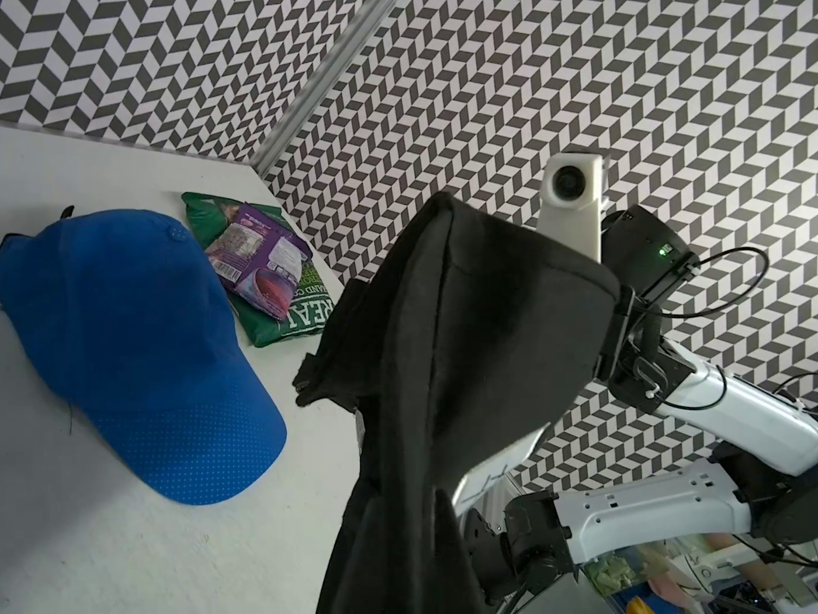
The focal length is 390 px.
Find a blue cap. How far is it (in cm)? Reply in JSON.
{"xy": [144, 337], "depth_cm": 33.4}
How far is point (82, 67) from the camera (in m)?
0.462
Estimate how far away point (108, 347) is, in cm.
32.1
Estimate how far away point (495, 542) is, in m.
0.520
